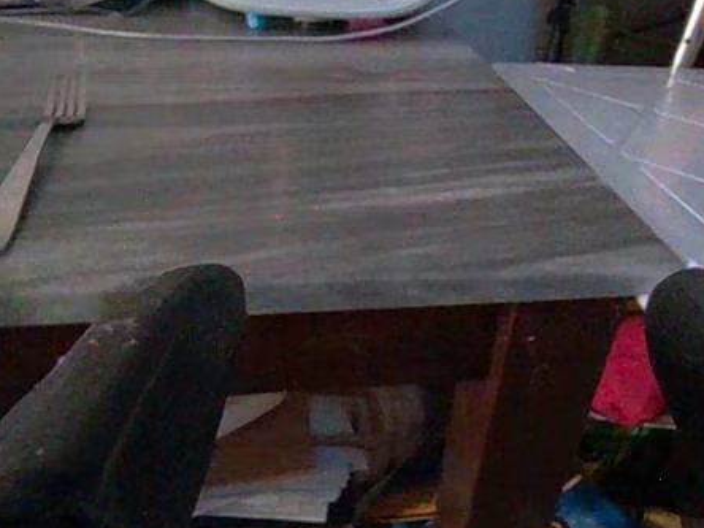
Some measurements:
Find the depth of the point at <271, 317>. Reply in plain English.
Answer: Approximately 25.9 centimeters.
Find the depth of the point at <8, 149>. Reply in plain English.
Answer: Approximately 32.5 centimeters.
Find the depth of the point at <341, 221>. Reply in plain English.
Answer: Approximately 29.1 centimeters.
Find the depth of the point at <70, 114>. Reply in plain English.
Answer: Approximately 36.5 centimeters.
Find the depth of the point at <373, 146>. Reply in plain English.
Answer: Approximately 36.1 centimeters.
Find the depth of the point at <406, 275>. Reply in plain English.
Answer: Approximately 26.3 centimeters.
